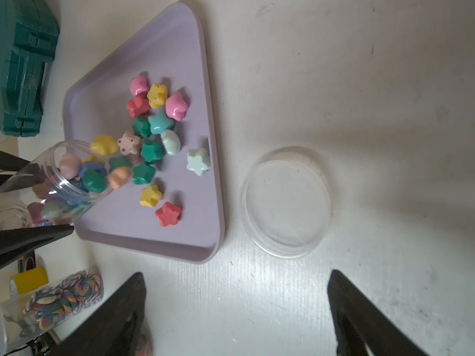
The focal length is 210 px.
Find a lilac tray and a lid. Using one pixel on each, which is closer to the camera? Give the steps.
Lilac tray: pixel (162, 52), depth ≈ 21.5 cm
Lid: pixel (285, 197), depth ≈ 15.5 cm
Compare the depths: 15.5 < 21.5
Closer: lid
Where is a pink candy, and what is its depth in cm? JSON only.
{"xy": [177, 105], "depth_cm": 19.4}
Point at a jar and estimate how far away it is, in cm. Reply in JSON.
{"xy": [38, 199], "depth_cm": 20.8}
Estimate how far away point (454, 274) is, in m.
0.108
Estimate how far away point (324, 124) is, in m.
0.138
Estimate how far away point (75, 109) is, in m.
0.347
